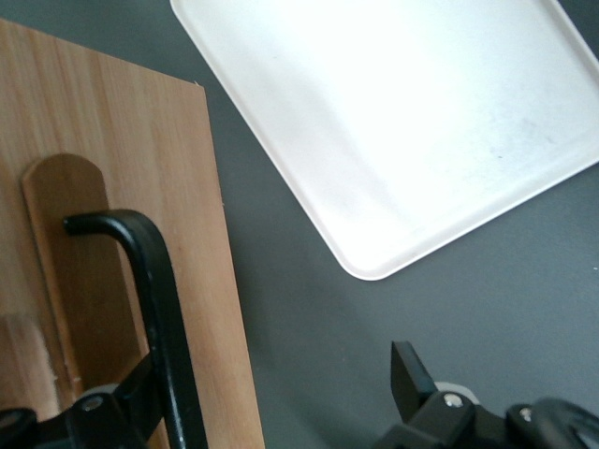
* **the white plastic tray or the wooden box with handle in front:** The wooden box with handle
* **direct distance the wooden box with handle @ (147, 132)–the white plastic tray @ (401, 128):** 239 mm
